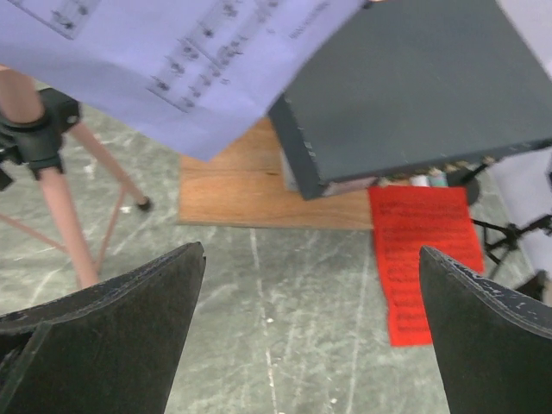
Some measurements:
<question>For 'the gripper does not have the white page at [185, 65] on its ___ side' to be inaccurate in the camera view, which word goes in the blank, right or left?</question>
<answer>left</answer>
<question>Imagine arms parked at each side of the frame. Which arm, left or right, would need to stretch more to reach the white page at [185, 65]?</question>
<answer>right</answer>
